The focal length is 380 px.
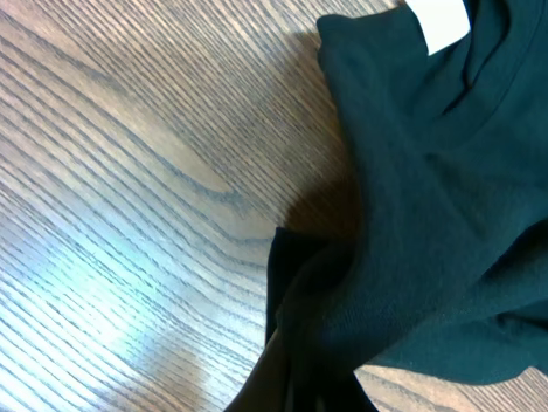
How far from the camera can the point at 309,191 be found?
223 millimetres

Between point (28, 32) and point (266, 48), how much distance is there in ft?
0.39

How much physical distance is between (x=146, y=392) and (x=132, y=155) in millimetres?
143

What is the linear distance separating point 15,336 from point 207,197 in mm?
134

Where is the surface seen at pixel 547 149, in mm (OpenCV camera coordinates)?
(168, -35, 218)

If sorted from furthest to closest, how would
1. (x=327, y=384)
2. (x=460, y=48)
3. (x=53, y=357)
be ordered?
(x=53, y=357) > (x=460, y=48) > (x=327, y=384)

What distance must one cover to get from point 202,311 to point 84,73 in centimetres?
14.6

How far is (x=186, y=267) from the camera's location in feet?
0.74

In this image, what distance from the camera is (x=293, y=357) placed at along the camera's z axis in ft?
0.24

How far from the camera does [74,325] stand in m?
0.23

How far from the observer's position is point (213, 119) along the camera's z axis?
0.699 feet

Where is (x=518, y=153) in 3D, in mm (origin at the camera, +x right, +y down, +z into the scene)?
(149, -32, 219)

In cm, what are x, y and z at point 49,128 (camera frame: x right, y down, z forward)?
(-11.7, -4.1, 20.8)

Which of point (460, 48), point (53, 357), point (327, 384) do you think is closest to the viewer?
point (327, 384)

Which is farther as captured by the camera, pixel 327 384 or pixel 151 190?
pixel 151 190

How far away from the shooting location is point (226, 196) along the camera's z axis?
0.723ft

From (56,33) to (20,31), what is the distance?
1.7 cm

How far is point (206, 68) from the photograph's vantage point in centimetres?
20.8

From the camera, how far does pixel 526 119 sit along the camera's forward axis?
0.21 metres

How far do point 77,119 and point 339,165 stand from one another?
0.14 m

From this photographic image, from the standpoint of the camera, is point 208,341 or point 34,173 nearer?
point 34,173

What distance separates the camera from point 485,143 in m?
0.22

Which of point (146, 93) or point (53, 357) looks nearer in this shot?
point (146, 93)
